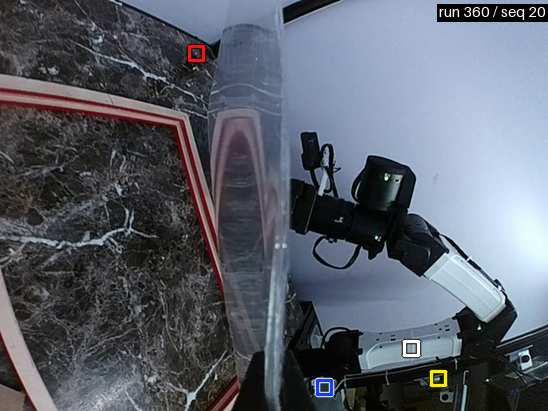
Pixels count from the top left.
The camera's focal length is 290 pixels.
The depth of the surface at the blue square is 66 centimetres.
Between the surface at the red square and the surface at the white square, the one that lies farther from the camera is the surface at the red square.
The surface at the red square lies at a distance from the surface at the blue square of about 87 centimetres.
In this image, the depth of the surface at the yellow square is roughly 64 centimetres.
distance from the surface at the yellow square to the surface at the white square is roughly 39 centimetres
